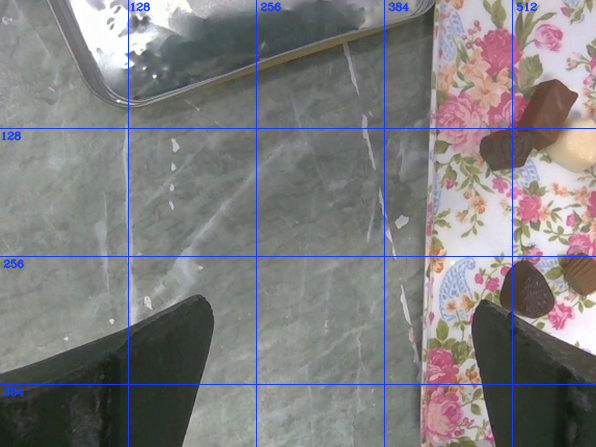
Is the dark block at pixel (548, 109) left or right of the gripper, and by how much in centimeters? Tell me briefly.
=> Probably 11.4 cm to the right.
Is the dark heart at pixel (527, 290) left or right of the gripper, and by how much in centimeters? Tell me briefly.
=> Roughly 10.7 cm to the right for the dark heart at pixel (527, 290).
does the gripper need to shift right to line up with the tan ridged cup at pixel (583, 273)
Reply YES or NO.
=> YES
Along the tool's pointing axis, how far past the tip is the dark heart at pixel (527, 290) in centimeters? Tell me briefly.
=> About 7.2 cm.
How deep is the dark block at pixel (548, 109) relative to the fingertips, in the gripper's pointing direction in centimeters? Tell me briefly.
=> Estimated 14.6 cm.
